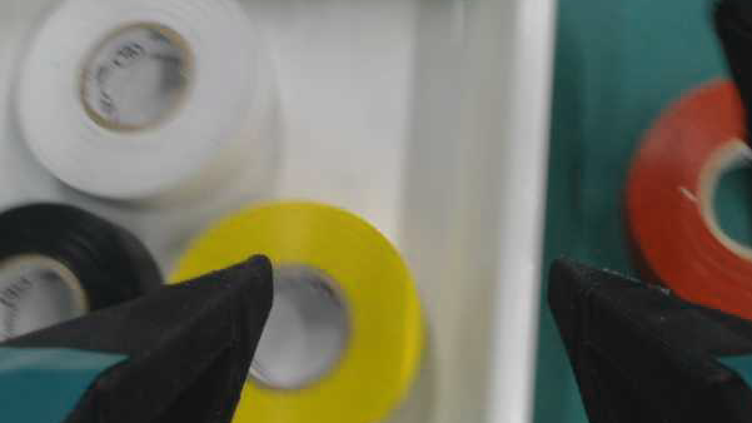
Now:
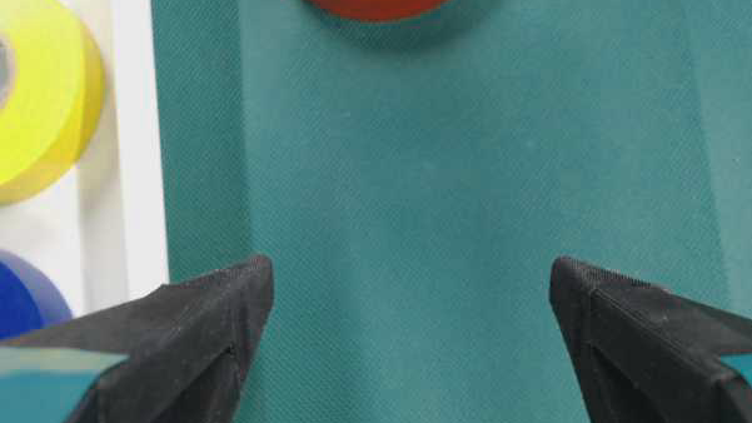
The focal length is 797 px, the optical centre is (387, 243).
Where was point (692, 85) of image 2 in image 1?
out of view
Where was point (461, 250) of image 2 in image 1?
out of view
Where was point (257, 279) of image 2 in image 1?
on the gripper
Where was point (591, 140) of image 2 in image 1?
out of view
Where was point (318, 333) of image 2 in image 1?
out of view
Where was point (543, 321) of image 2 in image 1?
out of view
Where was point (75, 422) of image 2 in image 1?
on the gripper
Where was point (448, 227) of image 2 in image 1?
out of view
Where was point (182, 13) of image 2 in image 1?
hidden
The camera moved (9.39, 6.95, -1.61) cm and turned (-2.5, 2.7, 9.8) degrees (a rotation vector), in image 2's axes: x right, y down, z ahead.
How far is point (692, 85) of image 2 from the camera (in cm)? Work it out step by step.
Same point in image 1: out of view, so can't triangulate
Estimated depth ≈ 23.8 cm
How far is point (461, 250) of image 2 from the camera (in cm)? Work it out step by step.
Same point in image 1: out of view, so can't triangulate
Estimated depth ≈ 23.8 cm
